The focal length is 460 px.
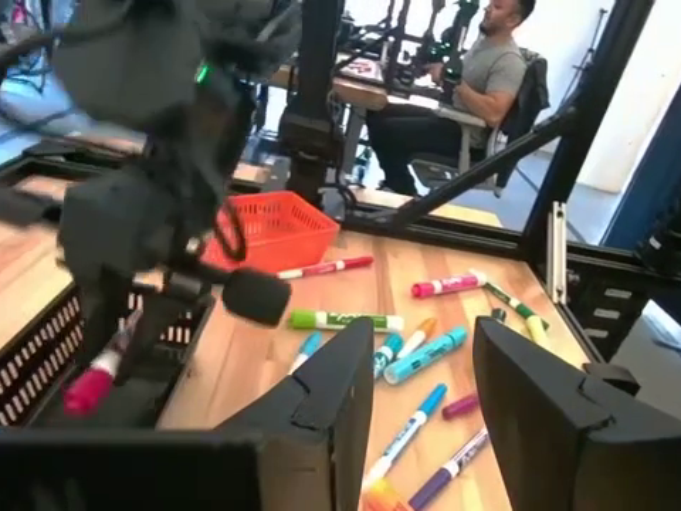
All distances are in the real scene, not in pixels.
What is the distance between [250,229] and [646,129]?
3.530 metres

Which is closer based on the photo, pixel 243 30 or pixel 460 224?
pixel 243 30

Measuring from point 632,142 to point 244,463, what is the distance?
3.934m

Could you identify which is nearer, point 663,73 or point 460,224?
point 460,224

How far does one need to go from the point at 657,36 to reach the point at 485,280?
11.192 ft

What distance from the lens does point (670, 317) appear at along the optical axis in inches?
90.49

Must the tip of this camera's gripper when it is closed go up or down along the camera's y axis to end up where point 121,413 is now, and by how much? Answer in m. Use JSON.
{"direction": "down", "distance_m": 0.092}

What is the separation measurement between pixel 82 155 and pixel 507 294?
62.8 centimetres

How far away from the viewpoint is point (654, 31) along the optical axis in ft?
9.661

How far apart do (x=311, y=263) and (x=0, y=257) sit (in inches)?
12.26

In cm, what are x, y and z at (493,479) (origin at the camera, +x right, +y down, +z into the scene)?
(12.0, 17.6, 34.7)

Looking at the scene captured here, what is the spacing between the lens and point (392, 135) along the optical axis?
220.0 cm

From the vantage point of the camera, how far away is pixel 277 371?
413 mm

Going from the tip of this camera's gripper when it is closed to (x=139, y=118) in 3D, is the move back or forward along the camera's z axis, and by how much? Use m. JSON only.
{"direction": "forward", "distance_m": 0.111}

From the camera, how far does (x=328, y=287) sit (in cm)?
54.3

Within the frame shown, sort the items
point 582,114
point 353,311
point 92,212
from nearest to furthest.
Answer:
point 92,212 < point 353,311 < point 582,114

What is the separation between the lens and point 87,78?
214 mm

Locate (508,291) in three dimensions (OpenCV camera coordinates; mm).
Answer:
(230, 49, 608)

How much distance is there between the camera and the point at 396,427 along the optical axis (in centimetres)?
38.0

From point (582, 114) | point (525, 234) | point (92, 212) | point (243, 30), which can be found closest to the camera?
point (92, 212)

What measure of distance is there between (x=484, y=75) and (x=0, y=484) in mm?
2206

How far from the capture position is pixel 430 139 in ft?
7.128

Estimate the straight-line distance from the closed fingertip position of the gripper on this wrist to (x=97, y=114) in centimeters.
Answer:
18.6

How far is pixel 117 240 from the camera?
23.6 cm

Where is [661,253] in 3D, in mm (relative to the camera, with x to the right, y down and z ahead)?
(523, -4, 697)

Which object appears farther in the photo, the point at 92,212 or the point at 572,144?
the point at 572,144

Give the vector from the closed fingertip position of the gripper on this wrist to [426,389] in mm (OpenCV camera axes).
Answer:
(60, 105, 315)
